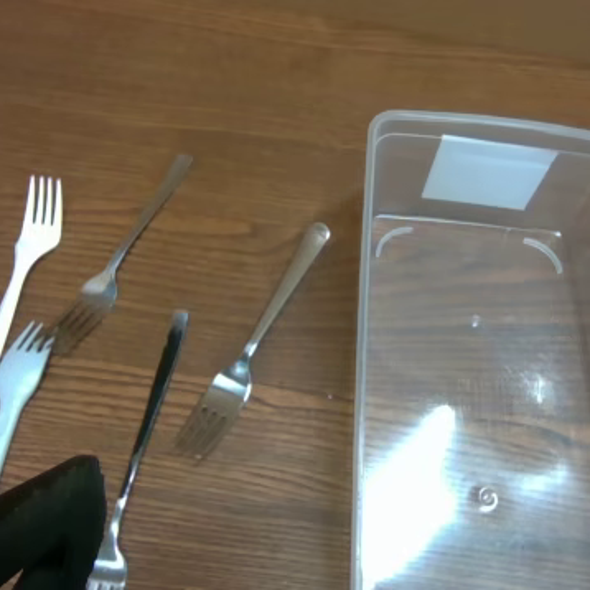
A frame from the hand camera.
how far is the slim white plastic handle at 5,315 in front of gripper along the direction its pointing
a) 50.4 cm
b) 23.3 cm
b

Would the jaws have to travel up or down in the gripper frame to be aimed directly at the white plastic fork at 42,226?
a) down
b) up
a

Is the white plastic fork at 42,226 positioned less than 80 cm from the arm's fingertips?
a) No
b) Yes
b

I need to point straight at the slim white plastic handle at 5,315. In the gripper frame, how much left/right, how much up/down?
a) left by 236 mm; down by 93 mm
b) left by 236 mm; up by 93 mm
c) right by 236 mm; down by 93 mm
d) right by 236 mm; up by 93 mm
a

